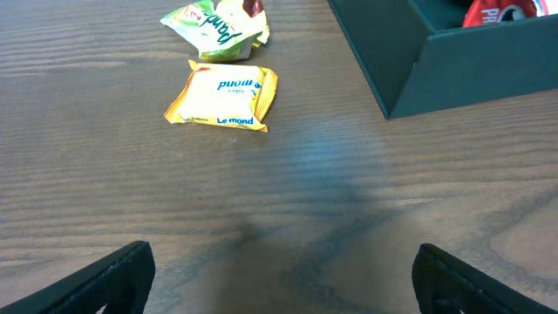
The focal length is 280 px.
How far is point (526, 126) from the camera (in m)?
0.223
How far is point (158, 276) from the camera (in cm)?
17.6
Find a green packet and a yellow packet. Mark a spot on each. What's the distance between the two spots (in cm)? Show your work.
Green packet: pixel (221, 40), depth ≈ 23.5 cm
Yellow packet: pixel (225, 97), depth ≈ 21.7 cm
Offset across the image ≈ 5.2 cm
Depth offset = 23.5 − 21.7 = 1.8 cm
Straight-line distance = √(offset across the image² + depth offset²) = √(5.2² + 1.8²) = 5.5 cm
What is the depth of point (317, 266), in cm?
17.5
